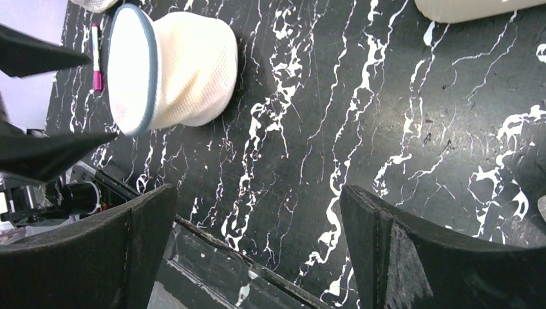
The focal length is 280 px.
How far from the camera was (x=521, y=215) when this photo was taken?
0.860 ft

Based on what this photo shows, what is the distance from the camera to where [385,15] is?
320 mm

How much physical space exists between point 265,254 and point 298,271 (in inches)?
2.03

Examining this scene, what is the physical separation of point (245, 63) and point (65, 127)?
0.49m

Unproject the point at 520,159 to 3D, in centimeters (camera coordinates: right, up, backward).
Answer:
(23.6, -0.2, -26.3)

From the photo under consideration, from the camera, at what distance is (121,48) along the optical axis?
1.148 feet

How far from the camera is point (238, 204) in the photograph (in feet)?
1.35

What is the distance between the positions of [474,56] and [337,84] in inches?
5.57

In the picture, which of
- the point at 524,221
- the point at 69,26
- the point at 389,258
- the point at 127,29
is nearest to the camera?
the point at 389,258

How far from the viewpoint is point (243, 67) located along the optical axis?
409mm

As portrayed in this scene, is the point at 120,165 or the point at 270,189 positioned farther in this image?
the point at 120,165

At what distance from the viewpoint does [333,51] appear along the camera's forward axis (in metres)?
0.35

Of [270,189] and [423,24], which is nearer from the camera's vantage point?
[423,24]

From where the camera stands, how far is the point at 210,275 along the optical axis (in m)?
0.43

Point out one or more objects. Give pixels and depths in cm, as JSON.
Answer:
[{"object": "bag", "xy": [184, 65], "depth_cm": 32.9}]

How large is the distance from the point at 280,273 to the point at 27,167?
30.1cm

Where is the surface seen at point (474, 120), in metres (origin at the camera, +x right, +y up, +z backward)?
(0.204, 0.037, -0.280)

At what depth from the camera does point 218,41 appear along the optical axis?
0.36 metres
